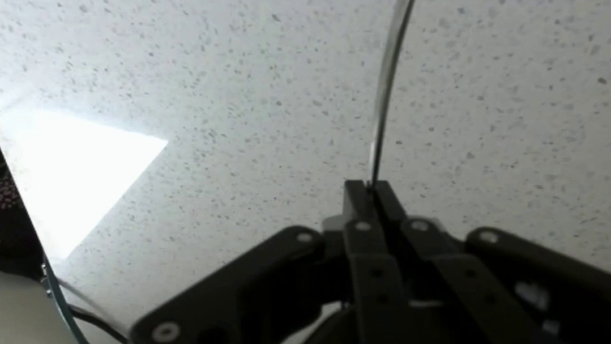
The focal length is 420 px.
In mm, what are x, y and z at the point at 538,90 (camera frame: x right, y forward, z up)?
(116, 211, 41)

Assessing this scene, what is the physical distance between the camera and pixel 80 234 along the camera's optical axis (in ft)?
1.259

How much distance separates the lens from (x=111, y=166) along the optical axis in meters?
0.316

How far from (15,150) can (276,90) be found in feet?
0.781

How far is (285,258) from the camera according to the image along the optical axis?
0.358ft

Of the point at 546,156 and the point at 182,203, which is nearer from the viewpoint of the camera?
the point at 546,156

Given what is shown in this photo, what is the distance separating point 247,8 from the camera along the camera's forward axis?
217mm

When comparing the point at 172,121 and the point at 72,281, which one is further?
the point at 72,281

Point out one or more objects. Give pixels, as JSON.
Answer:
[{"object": "thin handle", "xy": [392, 64]}]

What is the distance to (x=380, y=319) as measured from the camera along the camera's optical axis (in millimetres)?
81

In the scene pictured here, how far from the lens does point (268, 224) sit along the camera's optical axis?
317 mm

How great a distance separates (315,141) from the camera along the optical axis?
10.24 inches

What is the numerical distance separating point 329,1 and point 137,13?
4.41 inches

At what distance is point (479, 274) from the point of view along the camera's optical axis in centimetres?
9.9

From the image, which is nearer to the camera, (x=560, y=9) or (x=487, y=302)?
(x=487, y=302)

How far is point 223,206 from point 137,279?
0.529 feet

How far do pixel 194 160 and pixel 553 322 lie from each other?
0.238 meters

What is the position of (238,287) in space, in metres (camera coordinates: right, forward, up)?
(-0.016, 0.097, -0.027)
